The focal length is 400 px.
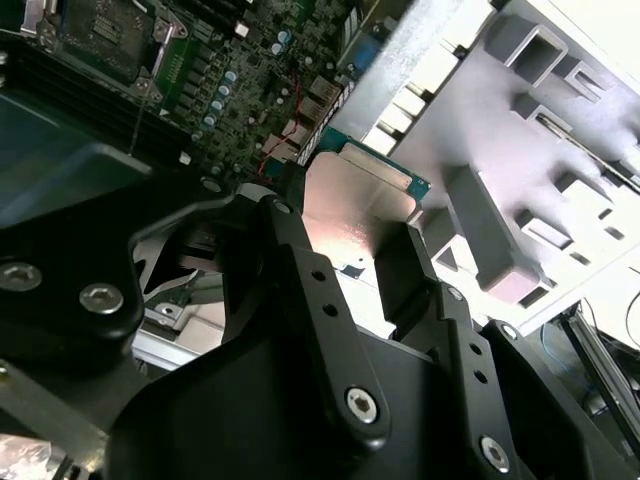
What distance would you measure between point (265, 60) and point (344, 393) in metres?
0.279

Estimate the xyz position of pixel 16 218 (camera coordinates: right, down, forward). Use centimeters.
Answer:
(-18.9, -1.2, 24.6)

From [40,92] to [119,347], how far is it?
13.39 inches

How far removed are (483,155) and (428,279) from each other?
0.847ft

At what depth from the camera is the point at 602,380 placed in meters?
1.070

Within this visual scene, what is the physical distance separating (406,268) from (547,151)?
0.273 m

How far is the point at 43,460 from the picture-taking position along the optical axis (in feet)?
3.001

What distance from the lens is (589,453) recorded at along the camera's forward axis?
0.256 ft

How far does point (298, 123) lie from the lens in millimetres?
291

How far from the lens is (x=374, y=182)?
14.0 cm

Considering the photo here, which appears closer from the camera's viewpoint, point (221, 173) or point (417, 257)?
point (417, 257)

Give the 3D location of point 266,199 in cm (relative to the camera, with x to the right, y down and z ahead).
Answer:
(-1.4, -1.1, 11.1)

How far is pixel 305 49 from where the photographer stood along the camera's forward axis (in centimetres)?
28.4

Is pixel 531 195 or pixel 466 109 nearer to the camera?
pixel 466 109

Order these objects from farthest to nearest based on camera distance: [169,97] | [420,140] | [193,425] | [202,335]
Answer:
[420,140] → [169,97] → [202,335] → [193,425]

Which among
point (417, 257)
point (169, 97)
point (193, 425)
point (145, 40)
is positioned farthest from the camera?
point (169, 97)

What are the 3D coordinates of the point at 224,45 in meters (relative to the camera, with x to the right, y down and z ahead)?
(-0.068, -0.140, 0.286)

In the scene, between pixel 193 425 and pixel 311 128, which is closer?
pixel 193 425

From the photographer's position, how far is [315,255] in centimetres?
9.2

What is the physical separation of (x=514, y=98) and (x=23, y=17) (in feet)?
1.196

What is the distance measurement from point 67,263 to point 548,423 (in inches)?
4.03

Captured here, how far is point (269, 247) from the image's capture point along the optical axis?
95 mm

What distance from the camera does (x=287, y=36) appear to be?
0.900ft
